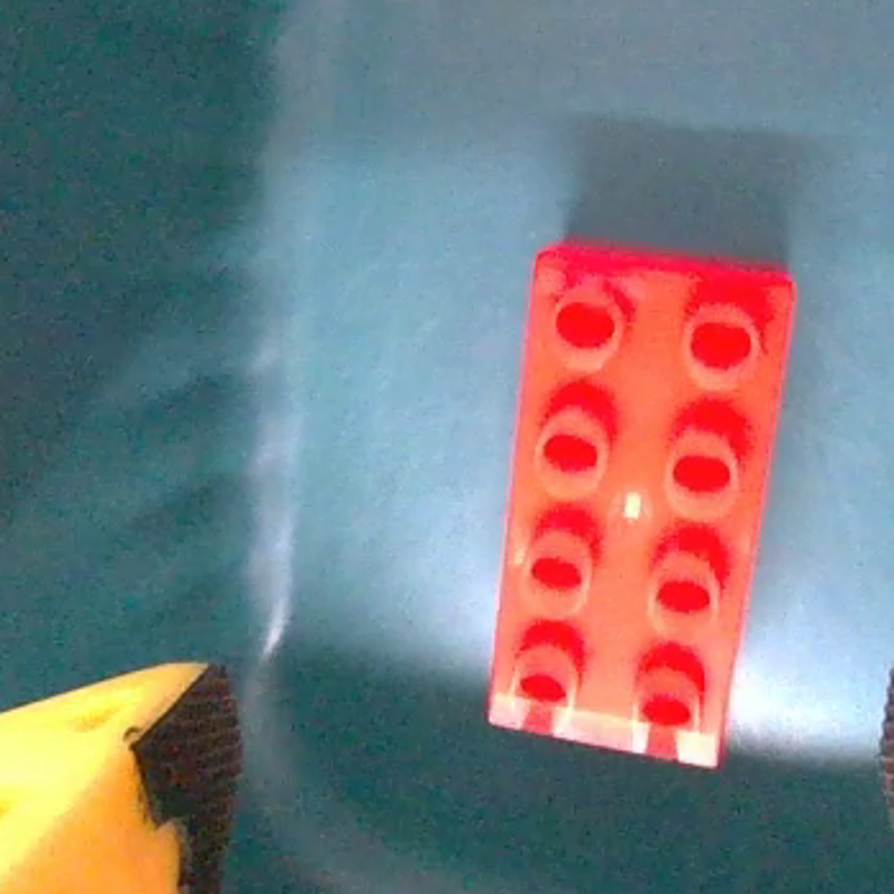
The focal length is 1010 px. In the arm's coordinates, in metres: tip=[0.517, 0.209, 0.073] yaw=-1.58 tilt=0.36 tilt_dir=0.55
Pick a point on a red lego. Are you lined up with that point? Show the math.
Red lego: at (654, 349)
Spot straight below the gripper: (613, 578)
Error right in the picture ≈ 0.005 m
Error up in the picture ≈ 0.029 m
Picture right, in the arm's axes = (cos(yaw), sin(yaw)) = (cos(-1.58), sin(-1.58)) = (-0.009, -1.000)
Picture up, in the arm's axes = (-sin(yaw), cos(yaw)) = (1.000, -0.009)
Move = error right × picture right + error up × picture up = 0.005 × (-0.009, -1.000) + 0.029 × (1.000, -0.009) = (0.029, -0.005) m
Target = tip + move = (0.517, 0.209) + (0.029, -0.005) = (0.546, 0.204) m
Distance to move = √(0.029² + (-0.005)²) = 0.029 m
Lined up (within 0.02 m)? 0.029 ≥ 0.02, so no
